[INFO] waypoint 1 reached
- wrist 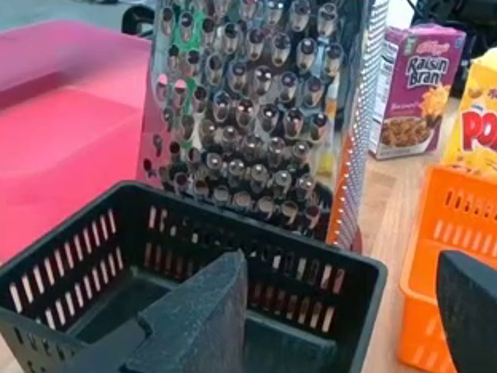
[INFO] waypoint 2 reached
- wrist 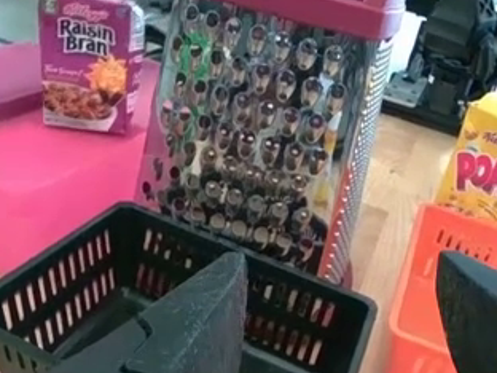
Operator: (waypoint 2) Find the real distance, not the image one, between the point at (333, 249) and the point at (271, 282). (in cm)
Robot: 3.9 centimeters.
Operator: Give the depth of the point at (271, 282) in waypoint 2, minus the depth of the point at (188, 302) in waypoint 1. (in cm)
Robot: 19.6 centimeters.
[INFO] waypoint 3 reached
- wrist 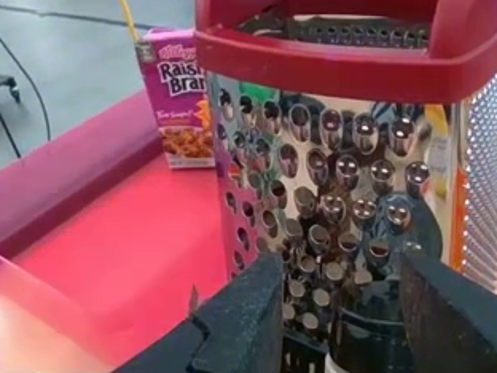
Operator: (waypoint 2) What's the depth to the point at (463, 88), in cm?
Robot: 70.0 centimeters.
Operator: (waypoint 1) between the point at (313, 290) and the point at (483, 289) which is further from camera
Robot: The point at (313, 290).
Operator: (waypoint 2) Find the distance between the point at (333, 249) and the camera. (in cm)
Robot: 28.1 centimeters.
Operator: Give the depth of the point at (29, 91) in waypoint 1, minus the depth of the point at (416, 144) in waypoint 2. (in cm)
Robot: -14.7 centimeters.
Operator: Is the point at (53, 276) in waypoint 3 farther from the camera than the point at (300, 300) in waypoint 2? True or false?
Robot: True.
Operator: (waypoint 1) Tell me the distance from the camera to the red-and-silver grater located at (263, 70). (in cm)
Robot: 25.3 centimeters.
